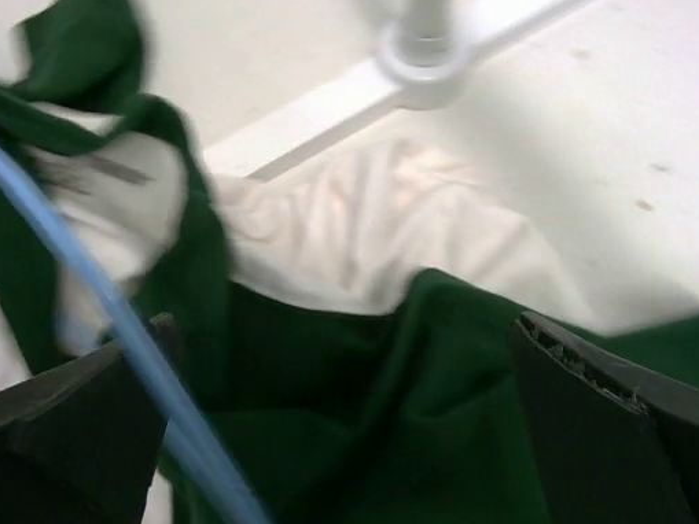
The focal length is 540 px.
Judging from the image, how far is pixel (2, 50) from pixel (418, 50) in cm?
Answer:
Close to 29.7 cm.
Pixel (103, 439) or pixel (418, 50), which one's closer?
Answer:
That would be pixel (103, 439).
How far away from the viewer does pixel (507, 125) sit in cm?
Answer:
About 32.4 cm from the camera.
What depth would a depth sensor at the camera report for pixel (73, 498) in cm?
Answer:
Its depth is about 9.2 cm.
Camera-to-pixel (2, 50) range in cm?
Answer:
Roughly 37.2 cm.
Distance from pixel (507, 125) to pixel (592, 307) in cm?
Answer:
Best guess: 11.9 cm.
What depth does the camera see pixel (8, 15) at in cm?
Answer:
The camera is 38.3 cm from pixel (8, 15).
How far is pixel (73, 498) located from pixel (8, 15) in cm?
Answer:
It's about 41.9 cm.
